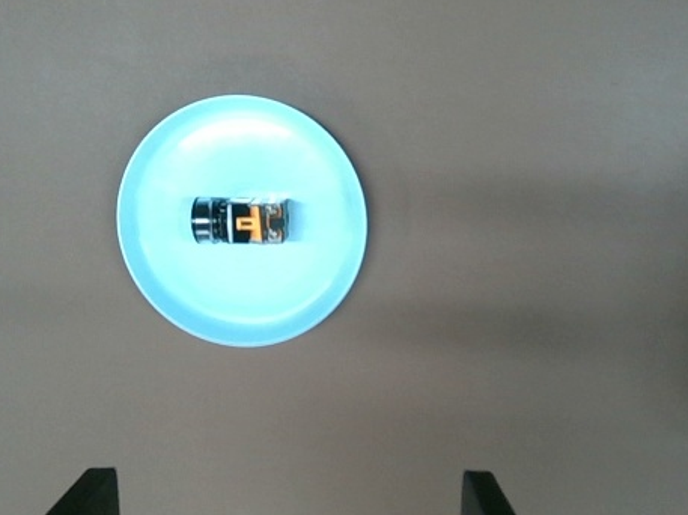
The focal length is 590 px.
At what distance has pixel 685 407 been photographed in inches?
18.44

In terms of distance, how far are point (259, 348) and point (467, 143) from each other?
225 millimetres

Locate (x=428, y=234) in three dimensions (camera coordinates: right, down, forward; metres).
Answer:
(0.064, -0.017, 0.446)

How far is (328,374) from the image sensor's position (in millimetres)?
469

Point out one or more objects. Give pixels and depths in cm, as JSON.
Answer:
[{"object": "switch", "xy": [243, 223], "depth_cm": 41.1}]

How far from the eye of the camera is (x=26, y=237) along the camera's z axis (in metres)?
0.453

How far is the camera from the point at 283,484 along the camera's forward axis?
48.9 centimetres

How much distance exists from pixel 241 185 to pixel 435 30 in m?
0.177

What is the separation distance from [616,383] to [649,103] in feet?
0.703

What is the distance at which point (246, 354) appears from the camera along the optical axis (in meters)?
0.468

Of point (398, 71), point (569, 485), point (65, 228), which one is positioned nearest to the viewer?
point (398, 71)

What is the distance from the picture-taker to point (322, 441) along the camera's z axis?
1.579ft

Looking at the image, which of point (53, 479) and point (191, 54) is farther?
point (53, 479)

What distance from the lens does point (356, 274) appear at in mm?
436

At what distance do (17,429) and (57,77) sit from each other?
29.5cm

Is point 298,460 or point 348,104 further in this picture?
point 298,460

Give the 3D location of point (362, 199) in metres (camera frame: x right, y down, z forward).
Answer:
(0.013, -0.041, 0.424)

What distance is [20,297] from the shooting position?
0.462 metres
